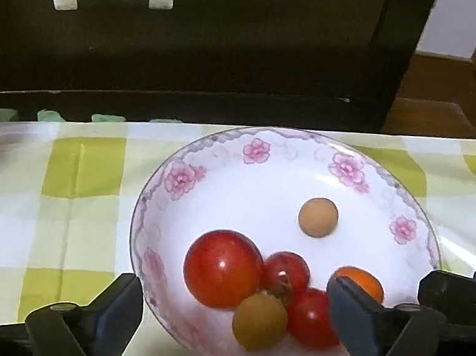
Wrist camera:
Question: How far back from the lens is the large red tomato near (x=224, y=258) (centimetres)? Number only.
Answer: 23.6

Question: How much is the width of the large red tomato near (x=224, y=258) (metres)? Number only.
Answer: 0.041

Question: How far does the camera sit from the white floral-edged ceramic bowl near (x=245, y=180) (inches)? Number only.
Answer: 12.5

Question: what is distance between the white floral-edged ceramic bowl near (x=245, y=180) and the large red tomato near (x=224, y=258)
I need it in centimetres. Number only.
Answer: 9.2

